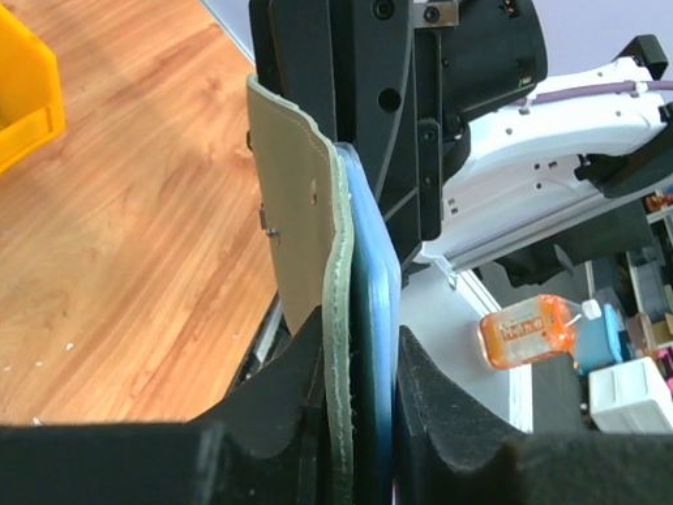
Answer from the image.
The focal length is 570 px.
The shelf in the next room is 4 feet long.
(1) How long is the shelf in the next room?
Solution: 4 feet
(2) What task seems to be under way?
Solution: Gripping and holding up a flat item
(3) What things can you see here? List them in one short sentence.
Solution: I can see a beige stitched item with a blue clear part, dark gripper fingers, a black and white robot arm, a wood-grain surface, a yellow container and a bottle of orange liquid.
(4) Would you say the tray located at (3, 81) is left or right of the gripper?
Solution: left
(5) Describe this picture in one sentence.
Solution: A gripper's dark fingers hold a flat beige and blue item upright over a wood-grain surface, with robot arm parts and a cluttered room behind.
